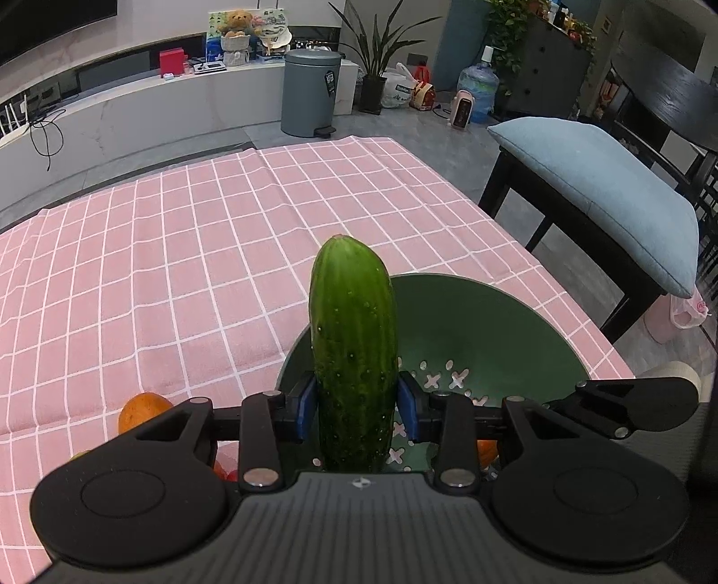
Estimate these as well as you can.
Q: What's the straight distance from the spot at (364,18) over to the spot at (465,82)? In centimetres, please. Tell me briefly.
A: The distance from the spot at (364,18) to the spot at (465,82) is 79.7cm.
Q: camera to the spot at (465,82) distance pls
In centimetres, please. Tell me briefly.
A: Relative to the camera, the spot at (465,82) sits at a depth of 179.2cm.
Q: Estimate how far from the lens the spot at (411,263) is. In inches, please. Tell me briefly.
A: From the lens, the spot at (411,263) is about 13.2in away.
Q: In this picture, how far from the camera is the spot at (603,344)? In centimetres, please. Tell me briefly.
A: The distance between the lens and the spot at (603,344) is 31.2cm.
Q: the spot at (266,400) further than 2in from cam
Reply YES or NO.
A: YES.
